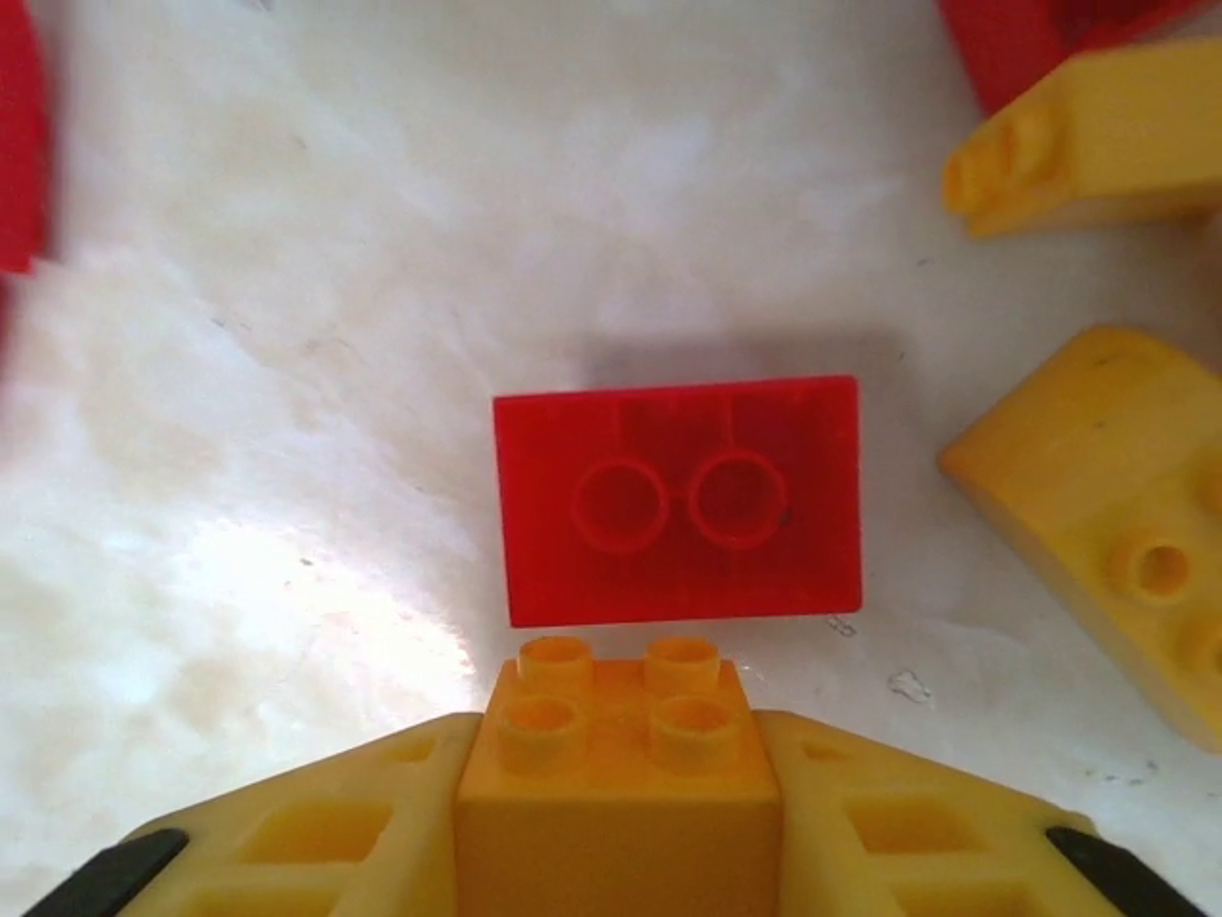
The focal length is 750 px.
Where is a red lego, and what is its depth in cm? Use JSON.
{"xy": [674, 499], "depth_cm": 10.2}
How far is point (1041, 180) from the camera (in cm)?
9.2
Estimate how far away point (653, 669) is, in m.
0.092
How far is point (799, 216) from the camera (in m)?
0.117
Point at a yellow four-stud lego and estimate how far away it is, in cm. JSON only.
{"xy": [615, 755], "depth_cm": 7.8}
